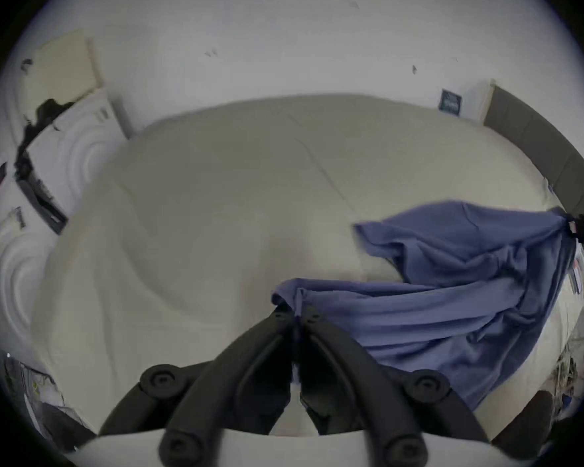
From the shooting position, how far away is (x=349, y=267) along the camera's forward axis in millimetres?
206

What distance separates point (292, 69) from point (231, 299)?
3.043ft

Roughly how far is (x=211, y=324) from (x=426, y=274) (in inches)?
9.98

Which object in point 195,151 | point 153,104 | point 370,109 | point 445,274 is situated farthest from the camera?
point 153,104

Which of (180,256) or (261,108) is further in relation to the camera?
(261,108)

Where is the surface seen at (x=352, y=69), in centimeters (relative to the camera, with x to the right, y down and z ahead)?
(27.8, -76.0, 62.0)

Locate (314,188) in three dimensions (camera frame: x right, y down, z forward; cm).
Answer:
(3.4, -7.0, 28.2)

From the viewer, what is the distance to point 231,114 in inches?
22.05

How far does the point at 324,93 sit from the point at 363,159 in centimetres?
63.1

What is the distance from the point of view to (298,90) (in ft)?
2.363

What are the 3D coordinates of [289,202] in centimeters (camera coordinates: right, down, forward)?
(-0.3, -4.5, 26.8)

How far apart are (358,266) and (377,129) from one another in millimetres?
405

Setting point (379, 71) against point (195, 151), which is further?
point (379, 71)

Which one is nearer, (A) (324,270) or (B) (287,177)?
(A) (324,270)

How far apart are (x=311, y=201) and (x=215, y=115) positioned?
0.599 metres

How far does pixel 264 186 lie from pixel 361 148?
22.3cm

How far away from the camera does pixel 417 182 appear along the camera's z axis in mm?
284

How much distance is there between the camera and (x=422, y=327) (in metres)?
0.147

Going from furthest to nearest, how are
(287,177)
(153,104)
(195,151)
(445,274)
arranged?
(153,104) → (195,151) → (287,177) → (445,274)

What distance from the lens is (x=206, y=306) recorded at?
189 mm

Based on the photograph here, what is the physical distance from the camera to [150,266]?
219 mm

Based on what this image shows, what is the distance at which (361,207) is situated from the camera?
25.4cm

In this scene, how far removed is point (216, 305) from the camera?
189 millimetres
